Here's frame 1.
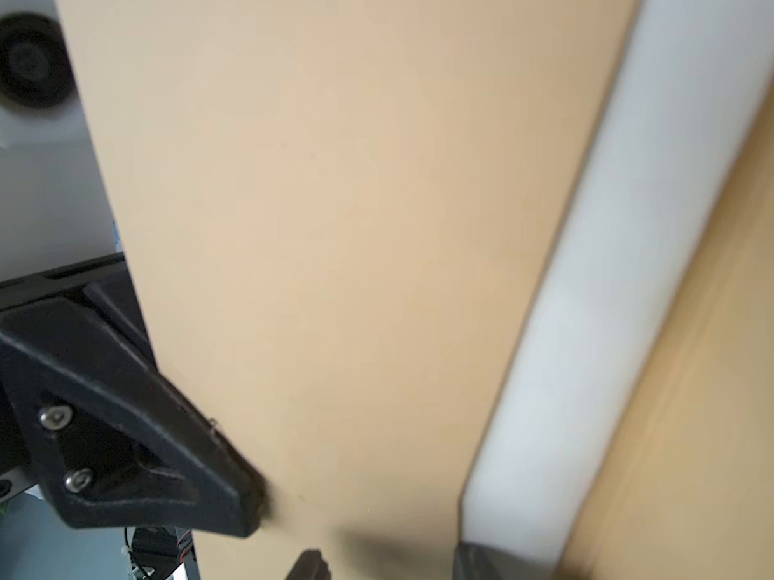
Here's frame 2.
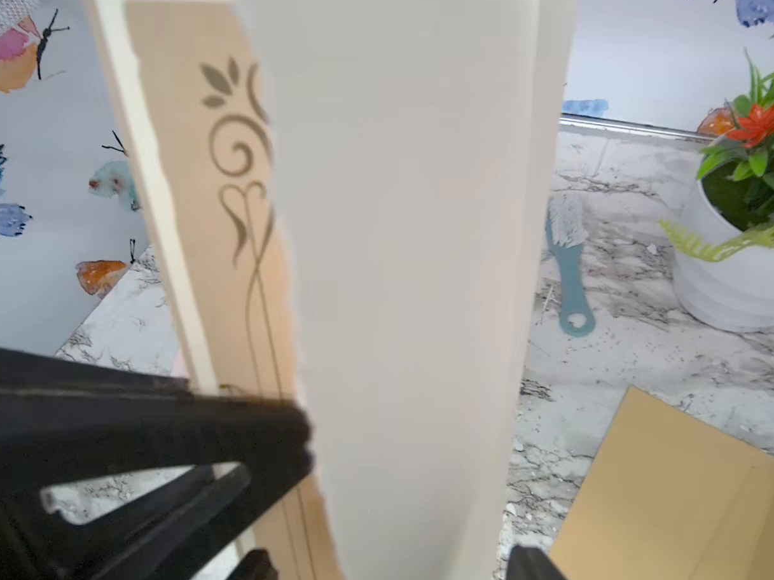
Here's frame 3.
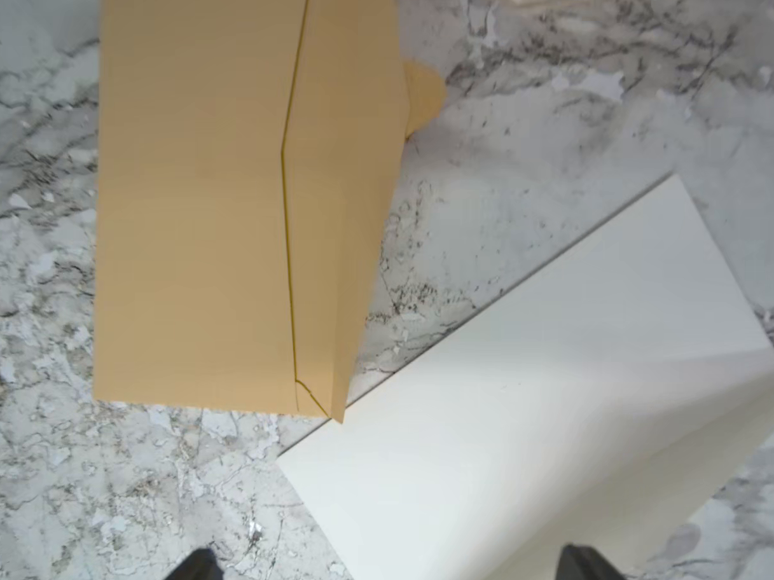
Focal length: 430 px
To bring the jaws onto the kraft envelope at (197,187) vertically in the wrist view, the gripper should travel 6cm up.
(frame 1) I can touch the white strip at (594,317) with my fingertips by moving 3cm right, 7cm up and 1cm back.
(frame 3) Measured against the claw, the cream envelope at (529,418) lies right.
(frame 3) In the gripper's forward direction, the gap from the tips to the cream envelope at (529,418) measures 10cm.
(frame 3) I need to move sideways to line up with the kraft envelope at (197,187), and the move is 8cm left.
